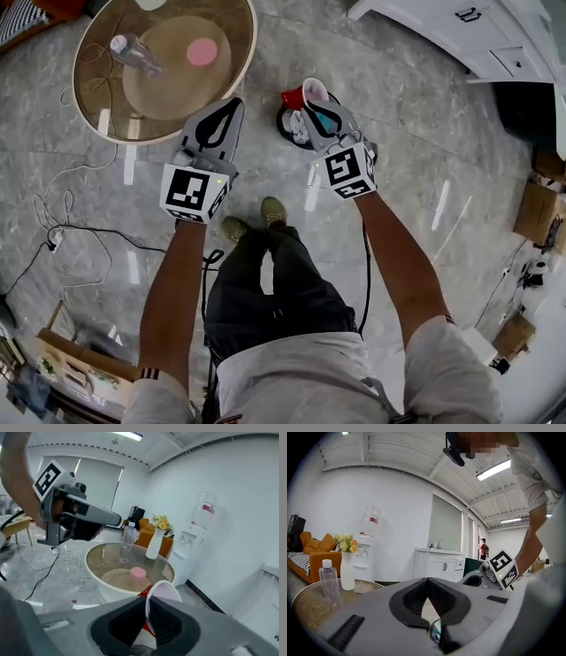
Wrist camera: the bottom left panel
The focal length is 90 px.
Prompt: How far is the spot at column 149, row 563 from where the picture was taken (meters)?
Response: 0.619 m.

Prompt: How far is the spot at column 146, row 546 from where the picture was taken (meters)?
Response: 1.485 m.

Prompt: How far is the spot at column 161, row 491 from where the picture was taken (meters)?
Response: 2.308 m.

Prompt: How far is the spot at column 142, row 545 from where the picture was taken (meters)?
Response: 1.461 m.

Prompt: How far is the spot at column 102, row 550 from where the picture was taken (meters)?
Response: 0.616 m.

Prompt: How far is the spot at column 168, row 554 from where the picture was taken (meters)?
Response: 1.705 m.

